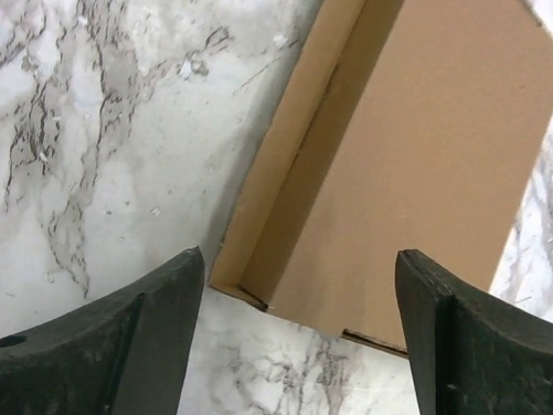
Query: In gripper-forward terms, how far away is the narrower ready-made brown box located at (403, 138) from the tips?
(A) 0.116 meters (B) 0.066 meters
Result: B
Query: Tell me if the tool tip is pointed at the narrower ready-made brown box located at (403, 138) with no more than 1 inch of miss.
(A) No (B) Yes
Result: A
